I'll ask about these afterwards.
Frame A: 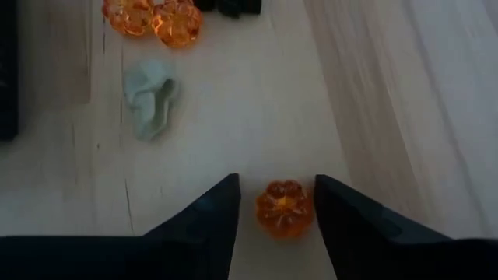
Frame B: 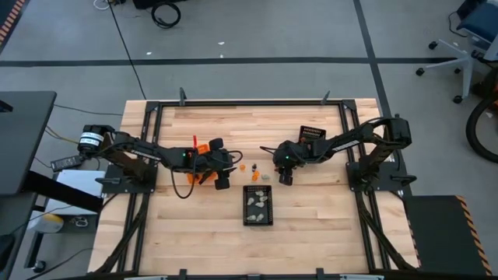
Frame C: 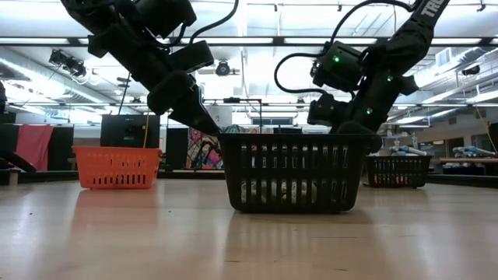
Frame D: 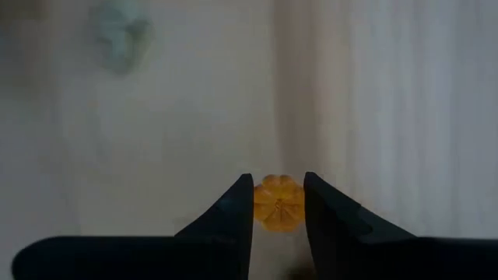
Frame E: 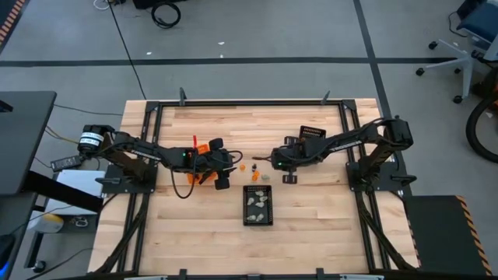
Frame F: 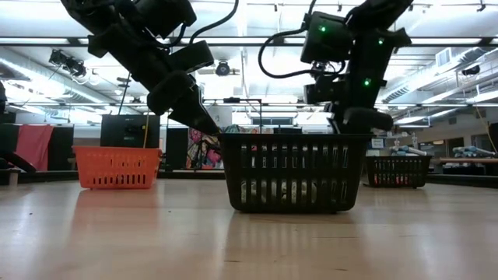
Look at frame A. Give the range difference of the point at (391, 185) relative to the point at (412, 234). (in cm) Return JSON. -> {"answer_cm": 4.2}
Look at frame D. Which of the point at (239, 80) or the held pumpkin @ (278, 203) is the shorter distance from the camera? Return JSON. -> {"answer": "held pumpkin @ (278, 203)"}
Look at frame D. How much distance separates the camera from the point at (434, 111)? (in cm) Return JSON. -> {"answer_cm": 18.3}
